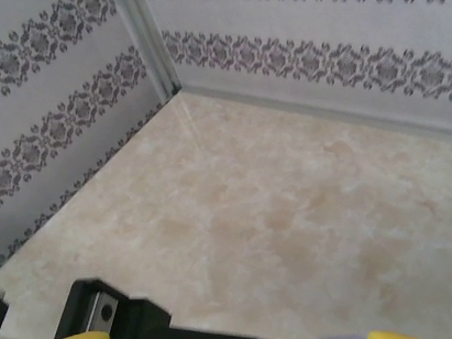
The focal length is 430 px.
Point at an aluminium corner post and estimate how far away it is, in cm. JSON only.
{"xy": [131, 2], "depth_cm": 77.3}
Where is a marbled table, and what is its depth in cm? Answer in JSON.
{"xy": [324, 196], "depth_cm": 56.6}
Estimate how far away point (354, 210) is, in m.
0.538
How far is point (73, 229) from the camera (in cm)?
66.2
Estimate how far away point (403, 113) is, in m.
0.628
